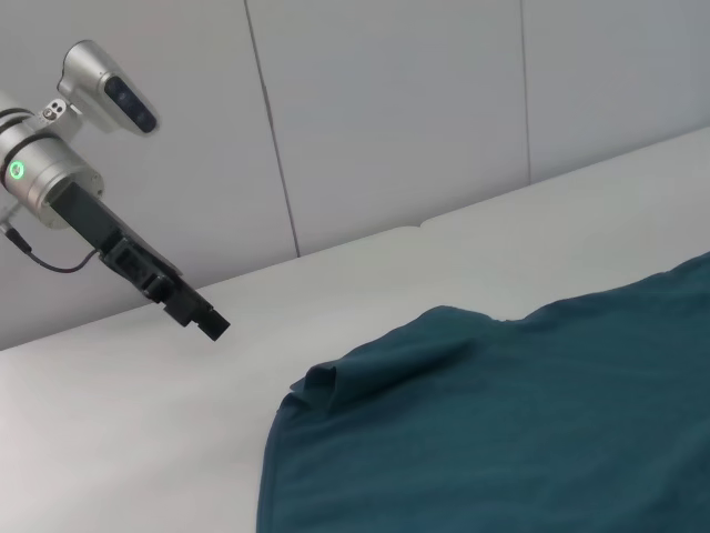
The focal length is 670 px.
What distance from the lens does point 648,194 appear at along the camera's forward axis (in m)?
0.934

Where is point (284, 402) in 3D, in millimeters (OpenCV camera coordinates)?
(-64, 112, 562)

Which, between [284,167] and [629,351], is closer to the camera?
[629,351]

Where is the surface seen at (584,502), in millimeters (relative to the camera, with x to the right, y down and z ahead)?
(138, 145, 422)

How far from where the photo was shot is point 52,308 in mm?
807

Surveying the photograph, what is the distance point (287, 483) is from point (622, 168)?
79.8 cm

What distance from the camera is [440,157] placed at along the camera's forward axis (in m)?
0.963

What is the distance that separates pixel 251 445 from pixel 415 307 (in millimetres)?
256

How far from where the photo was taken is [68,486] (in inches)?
20.84

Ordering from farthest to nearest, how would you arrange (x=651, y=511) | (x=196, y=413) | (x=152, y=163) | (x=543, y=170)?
(x=543, y=170) > (x=152, y=163) > (x=196, y=413) > (x=651, y=511)

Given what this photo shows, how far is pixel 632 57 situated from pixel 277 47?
583 mm

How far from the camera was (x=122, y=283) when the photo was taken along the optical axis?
83.3 centimetres

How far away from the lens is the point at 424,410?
0.530 meters

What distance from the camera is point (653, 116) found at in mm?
1126

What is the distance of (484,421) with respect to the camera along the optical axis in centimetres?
51.0

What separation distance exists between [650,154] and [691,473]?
788 mm

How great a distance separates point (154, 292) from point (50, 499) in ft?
0.614

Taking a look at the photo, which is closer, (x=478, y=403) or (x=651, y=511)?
(x=651, y=511)

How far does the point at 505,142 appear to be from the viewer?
3.299 ft

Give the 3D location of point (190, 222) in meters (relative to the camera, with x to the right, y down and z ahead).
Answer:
(-0.213, -0.057, 0.838)

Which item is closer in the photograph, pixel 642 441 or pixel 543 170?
pixel 642 441

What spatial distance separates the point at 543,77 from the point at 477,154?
0.486 feet

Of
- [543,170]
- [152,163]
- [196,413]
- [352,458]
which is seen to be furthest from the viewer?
[543,170]
